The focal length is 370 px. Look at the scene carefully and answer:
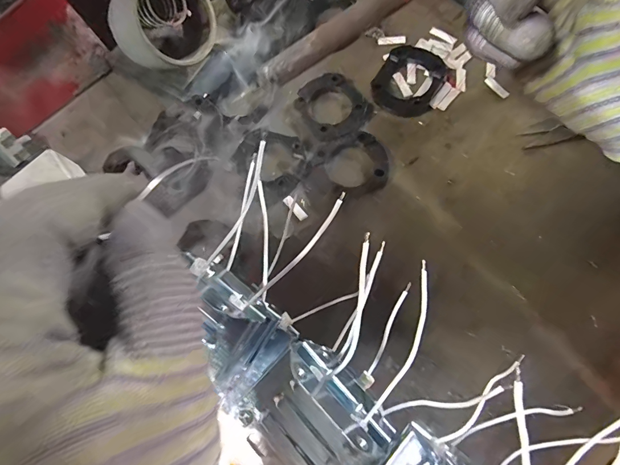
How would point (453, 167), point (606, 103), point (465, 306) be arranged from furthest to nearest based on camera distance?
point (453, 167), point (465, 306), point (606, 103)

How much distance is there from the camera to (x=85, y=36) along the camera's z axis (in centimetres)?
31.5

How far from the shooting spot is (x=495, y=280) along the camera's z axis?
0.25 metres

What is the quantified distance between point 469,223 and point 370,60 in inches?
6.63

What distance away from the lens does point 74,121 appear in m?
0.34

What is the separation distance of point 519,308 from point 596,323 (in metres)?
0.05

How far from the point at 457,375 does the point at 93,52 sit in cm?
39.5

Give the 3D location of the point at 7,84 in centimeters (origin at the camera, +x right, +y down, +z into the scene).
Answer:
(-24.9, -12.2, 30.3)

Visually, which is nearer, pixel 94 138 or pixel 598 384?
pixel 598 384

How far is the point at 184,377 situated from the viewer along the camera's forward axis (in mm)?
105

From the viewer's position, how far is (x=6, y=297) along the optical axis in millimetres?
81

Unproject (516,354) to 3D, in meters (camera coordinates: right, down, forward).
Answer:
(0.132, 0.078, 0.235)

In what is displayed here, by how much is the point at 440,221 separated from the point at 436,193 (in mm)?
23

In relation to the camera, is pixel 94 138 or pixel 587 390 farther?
pixel 94 138

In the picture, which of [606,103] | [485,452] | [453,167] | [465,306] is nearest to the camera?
[606,103]

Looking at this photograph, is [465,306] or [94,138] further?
[94,138]

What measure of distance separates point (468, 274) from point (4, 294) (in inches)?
9.86

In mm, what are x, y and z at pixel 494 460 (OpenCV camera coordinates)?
(108, 134, 216)

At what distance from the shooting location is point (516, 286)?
0.25 metres

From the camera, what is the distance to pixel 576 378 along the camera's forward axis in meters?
0.23

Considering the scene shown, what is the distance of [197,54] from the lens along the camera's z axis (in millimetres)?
293

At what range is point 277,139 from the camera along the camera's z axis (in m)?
0.30

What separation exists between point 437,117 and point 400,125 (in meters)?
0.03
